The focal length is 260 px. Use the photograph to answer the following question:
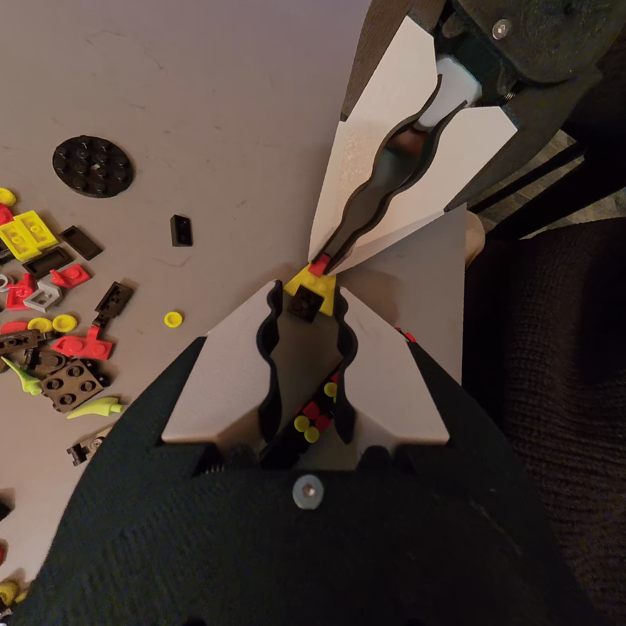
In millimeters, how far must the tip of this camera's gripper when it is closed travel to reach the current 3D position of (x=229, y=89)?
140

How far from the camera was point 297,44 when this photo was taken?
0.193 m

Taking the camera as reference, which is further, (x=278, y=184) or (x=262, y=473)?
(x=278, y=184)

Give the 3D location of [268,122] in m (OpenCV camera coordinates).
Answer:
(-0.030, -0.126, 0.174)

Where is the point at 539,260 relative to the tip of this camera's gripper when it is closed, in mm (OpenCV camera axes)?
(174, -26, 49)

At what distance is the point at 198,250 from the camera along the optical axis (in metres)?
0.145

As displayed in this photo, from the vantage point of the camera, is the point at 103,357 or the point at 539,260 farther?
the point at 539,260

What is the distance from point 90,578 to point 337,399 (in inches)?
2.28

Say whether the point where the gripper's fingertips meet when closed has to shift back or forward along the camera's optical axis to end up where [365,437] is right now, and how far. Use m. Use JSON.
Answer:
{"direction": "back", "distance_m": 0.083}

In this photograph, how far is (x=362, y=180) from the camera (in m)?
0.120

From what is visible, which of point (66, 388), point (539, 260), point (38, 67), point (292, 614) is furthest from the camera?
point (539, 260)

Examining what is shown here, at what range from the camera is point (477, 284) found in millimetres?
232

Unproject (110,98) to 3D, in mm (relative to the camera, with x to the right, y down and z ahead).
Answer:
(-110, -116, 142)

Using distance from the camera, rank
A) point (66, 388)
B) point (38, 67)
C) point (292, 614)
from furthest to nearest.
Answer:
1. point (38, 67)
2. point (66, 388)
3. point (292, 614)

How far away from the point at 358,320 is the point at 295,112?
6.50 inches

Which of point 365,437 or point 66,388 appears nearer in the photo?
point 365,437

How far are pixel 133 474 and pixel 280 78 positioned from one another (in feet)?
0.772

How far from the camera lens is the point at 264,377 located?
0.260 feet

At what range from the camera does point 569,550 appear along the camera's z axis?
0.130 metres

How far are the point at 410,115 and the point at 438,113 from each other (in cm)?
3.4

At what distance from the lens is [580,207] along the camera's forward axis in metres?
0.324

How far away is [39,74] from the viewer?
0.133m

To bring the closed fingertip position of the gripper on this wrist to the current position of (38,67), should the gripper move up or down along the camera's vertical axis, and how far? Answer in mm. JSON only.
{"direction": "up", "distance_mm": 110}

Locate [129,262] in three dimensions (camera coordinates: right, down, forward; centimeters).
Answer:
(-9.3, -2.6, 13.3)

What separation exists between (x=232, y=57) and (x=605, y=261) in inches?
11.57

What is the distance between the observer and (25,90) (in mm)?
130

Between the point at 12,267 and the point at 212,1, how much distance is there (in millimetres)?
206
